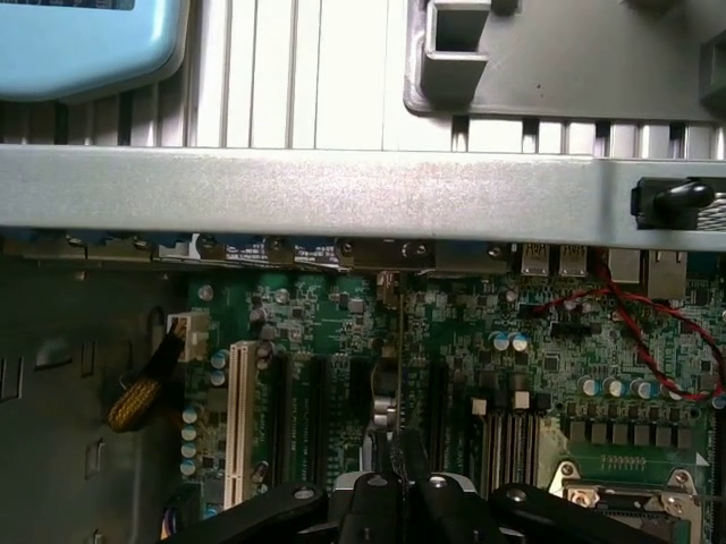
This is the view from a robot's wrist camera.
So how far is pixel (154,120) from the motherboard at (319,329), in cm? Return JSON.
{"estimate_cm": 15.9}
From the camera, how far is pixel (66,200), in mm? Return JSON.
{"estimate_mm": 88}
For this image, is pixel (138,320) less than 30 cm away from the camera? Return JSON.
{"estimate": true}
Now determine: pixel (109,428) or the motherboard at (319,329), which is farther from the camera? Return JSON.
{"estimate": "motherboard at (319,329)"}
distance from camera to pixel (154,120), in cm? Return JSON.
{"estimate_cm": 26.3}
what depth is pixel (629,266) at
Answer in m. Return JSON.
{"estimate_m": 0.200}
